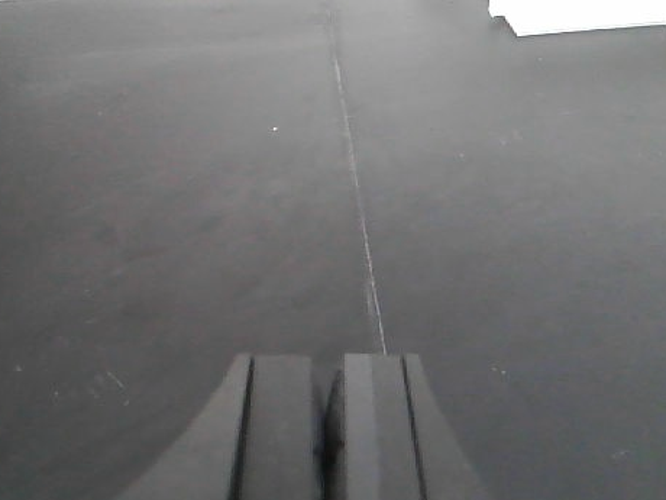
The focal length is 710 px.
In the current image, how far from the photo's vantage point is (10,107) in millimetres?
542

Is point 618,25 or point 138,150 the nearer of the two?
point 138,150

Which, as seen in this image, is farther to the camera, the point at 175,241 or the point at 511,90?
the point at 511,90

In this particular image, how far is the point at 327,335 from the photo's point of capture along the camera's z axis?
0.319 m

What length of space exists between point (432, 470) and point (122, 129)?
0.459 metres

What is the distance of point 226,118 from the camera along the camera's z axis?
50.8cm

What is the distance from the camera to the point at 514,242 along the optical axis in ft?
1.204

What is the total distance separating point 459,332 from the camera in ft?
1.037

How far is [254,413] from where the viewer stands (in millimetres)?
97

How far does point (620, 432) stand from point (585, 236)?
4.90 inches

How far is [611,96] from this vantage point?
19.49 inches

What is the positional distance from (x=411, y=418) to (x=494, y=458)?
182 mm

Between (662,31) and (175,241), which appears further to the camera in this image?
(662,31)

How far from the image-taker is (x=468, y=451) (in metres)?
0.266

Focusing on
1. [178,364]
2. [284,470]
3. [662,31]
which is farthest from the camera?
[662,31]

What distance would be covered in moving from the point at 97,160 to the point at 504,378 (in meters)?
0.304

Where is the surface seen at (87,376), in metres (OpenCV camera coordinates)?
(-0.105, 0.054, 0.308)

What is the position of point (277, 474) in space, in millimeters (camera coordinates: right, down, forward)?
(-7, 27, 87)

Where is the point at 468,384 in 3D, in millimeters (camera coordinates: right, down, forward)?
(55, 54, 291)

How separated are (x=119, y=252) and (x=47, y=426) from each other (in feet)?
0.384

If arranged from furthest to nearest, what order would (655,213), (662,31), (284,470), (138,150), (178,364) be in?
(662,31) > (138,150) > (655,213) > (178,364) > (284,470)

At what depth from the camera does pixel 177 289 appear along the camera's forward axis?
353mm
